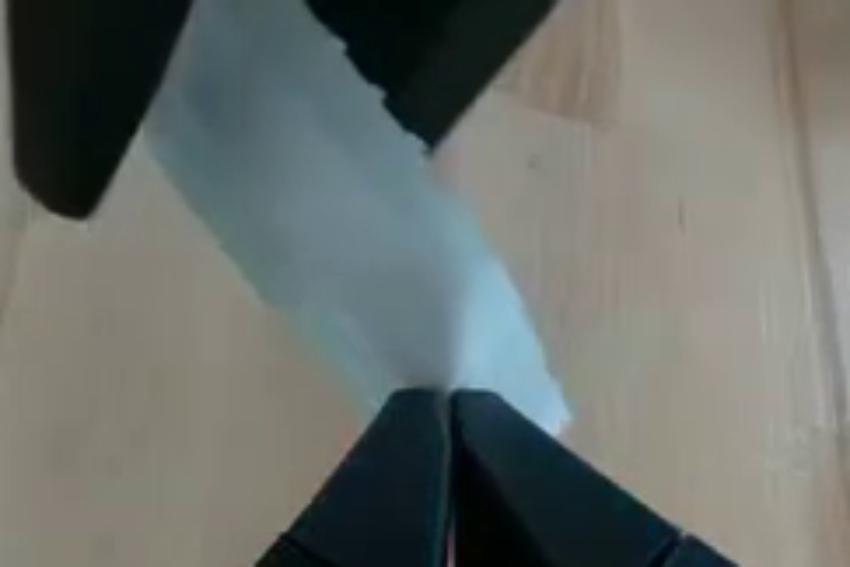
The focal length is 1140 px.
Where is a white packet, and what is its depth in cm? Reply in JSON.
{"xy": [292, 162], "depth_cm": 10.9}
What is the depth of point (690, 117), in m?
0.288
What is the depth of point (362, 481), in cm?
8.5
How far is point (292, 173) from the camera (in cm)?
11.0
